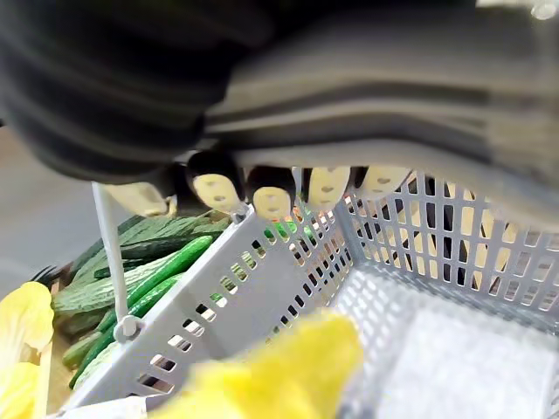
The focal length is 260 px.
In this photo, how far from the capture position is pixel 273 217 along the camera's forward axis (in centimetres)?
9.9

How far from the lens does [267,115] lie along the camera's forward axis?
0.201 ft

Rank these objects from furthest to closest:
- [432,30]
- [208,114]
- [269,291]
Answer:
[269,291] > [208,114] > [432,30]

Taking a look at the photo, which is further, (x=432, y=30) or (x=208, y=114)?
(x=208, y=114)

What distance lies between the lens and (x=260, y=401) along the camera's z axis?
0.422 feet

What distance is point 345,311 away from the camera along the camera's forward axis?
11.72 inches

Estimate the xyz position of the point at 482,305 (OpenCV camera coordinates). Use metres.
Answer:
(0.197, 0.080, 0.247)

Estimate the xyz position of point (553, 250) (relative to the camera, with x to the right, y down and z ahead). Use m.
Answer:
(0.196, 0.021, 0.181)

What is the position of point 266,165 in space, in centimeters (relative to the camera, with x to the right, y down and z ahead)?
(-0.2, -1.6, 7.6)

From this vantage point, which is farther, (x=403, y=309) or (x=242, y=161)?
(x=403, y=309)

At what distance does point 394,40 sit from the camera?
4.4 centimetres

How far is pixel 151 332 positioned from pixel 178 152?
0.444ft

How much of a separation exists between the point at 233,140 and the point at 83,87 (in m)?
0.033

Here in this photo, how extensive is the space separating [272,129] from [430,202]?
192 millimetres

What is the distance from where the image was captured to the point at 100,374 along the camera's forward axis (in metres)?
0.147

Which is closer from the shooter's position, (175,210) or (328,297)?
(175,210)

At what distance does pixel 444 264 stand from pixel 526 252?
6.4 cm

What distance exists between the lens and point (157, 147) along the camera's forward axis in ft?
0.211

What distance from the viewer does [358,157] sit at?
6.7cm

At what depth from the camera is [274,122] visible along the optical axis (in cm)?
6.3

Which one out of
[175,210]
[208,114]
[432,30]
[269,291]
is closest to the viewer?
[432,30]

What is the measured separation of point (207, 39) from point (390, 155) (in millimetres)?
47

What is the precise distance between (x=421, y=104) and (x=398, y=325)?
271 mm
